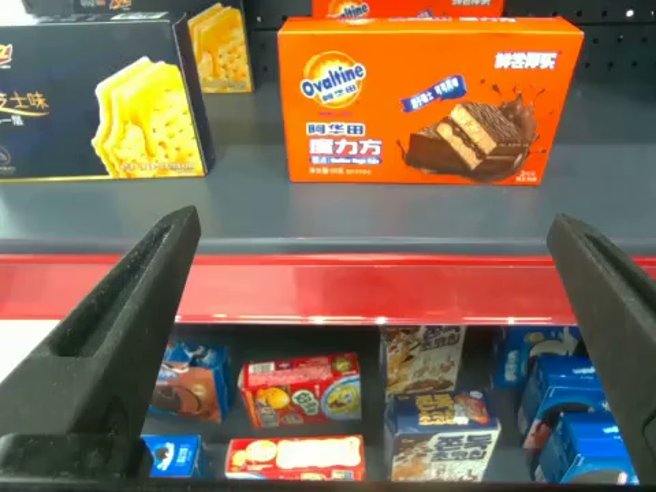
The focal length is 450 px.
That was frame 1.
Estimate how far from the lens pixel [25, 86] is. roughly 0.282 metres
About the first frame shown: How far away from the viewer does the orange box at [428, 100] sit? roughly 0.268 metres
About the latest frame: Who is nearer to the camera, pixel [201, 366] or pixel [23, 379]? pixel [23, 379]
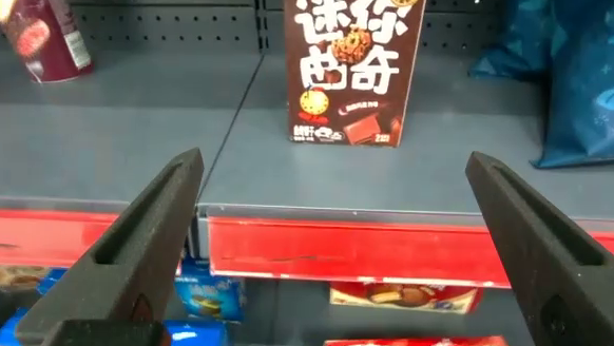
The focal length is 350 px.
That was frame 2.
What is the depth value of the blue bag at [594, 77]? roughly 0.244 metres
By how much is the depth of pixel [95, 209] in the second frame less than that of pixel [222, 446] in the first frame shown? 0.264 metres
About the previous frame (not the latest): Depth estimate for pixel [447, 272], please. roughly 0.241 metres
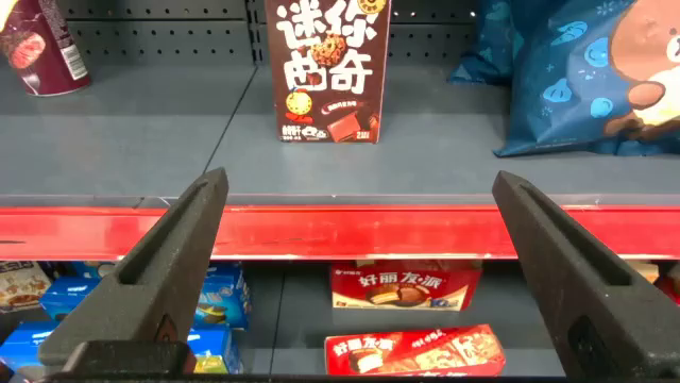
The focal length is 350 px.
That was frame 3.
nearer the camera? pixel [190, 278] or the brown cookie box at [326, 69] pixel [190, 278]
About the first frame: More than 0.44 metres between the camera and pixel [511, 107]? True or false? false
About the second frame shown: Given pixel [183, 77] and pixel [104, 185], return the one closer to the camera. pixel [104, 185]
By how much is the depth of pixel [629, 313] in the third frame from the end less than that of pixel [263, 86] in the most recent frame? 0.333 metres
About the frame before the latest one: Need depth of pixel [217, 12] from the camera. roughly 0.427 metres
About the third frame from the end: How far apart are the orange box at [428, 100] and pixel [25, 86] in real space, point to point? roughly 0.250 metres
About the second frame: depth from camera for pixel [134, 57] roughly 0.436 metres
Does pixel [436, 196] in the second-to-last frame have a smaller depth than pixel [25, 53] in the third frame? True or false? true
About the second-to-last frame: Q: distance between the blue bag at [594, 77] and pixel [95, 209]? roughly 0.365 metres
